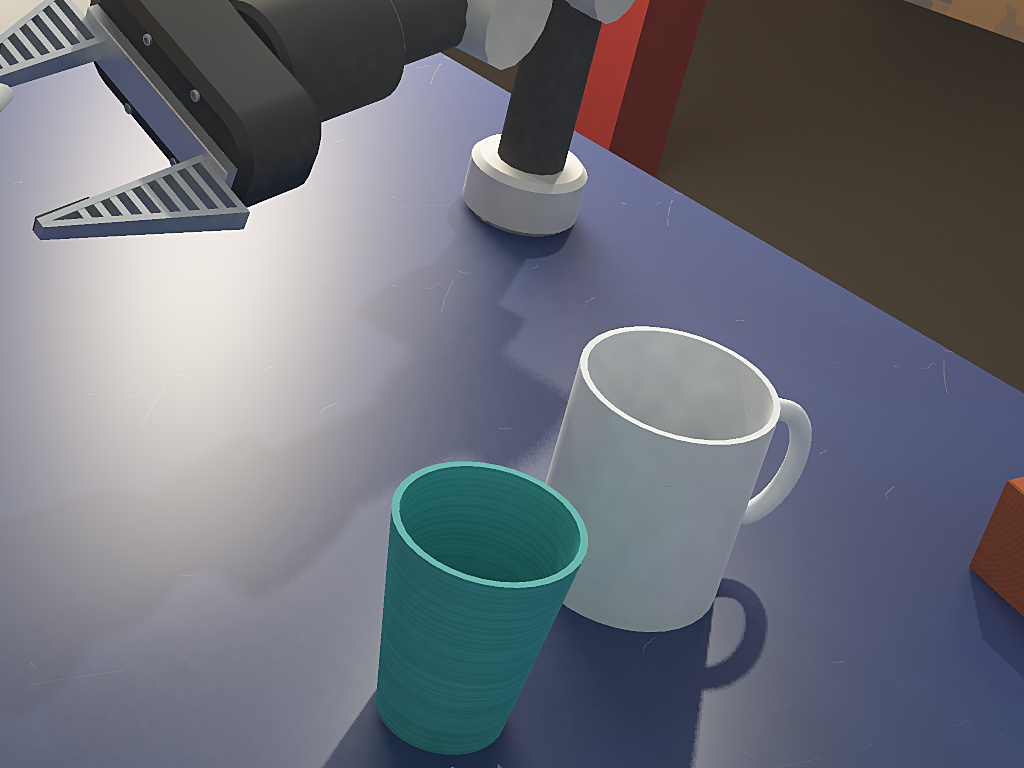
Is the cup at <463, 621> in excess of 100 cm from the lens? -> No
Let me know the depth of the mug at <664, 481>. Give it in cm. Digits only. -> 80
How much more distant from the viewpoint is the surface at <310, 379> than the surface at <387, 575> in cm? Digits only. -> 22
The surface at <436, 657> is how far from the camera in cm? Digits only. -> 72
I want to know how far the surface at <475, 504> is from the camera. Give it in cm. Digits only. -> 76
